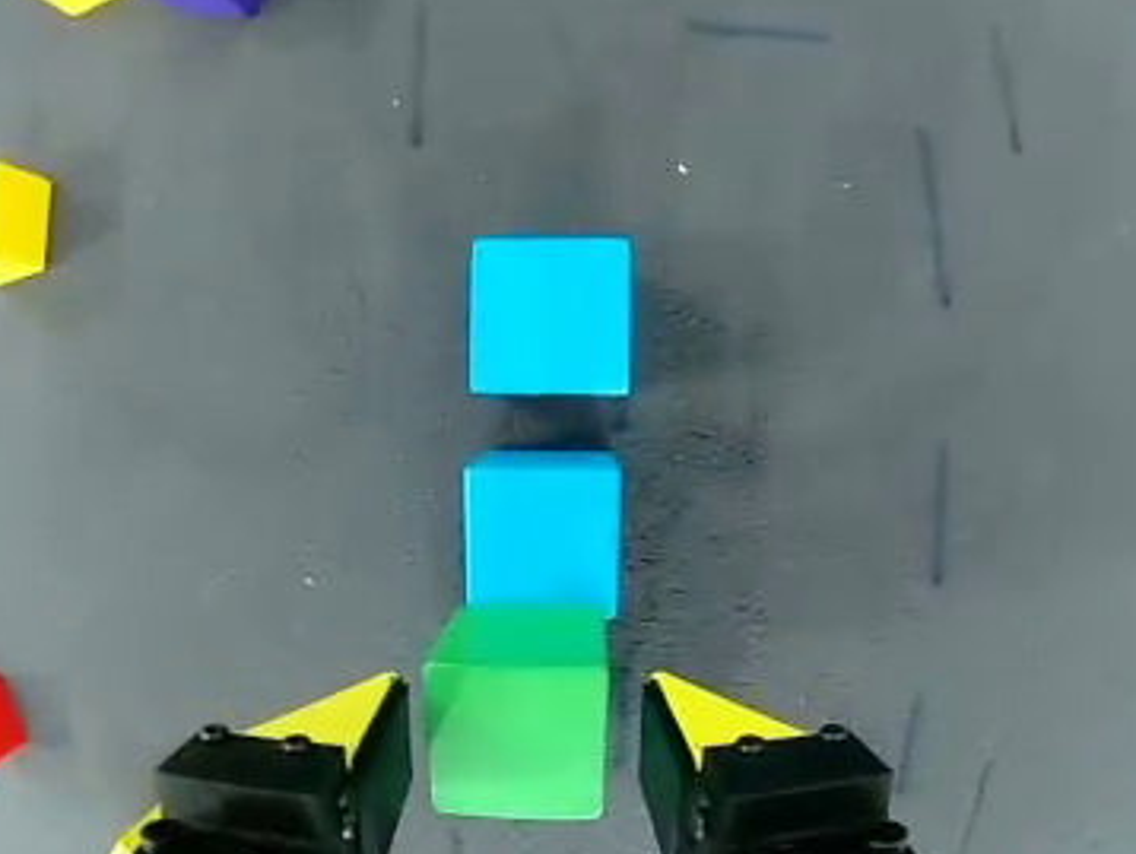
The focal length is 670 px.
Width-wise, the blue cube located at (x=550, y=296) comes in at 0.030 m.
